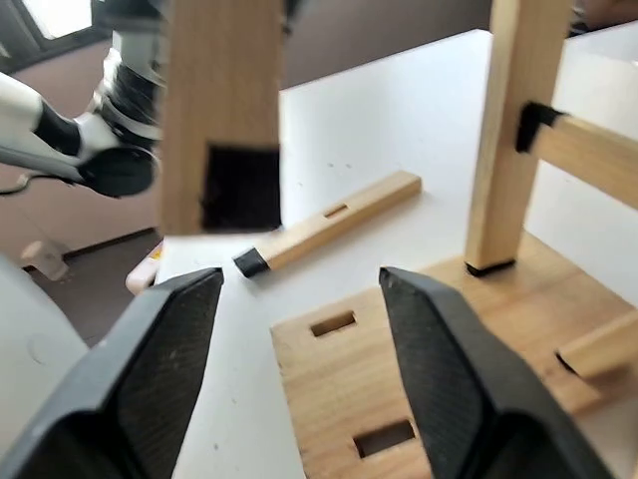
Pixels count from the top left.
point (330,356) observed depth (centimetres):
22
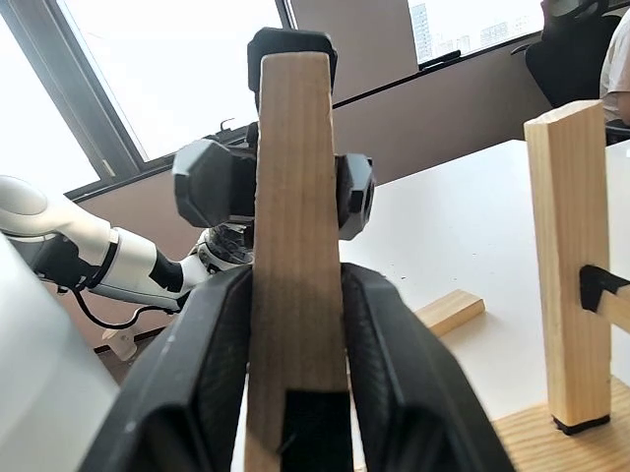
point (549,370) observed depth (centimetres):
21
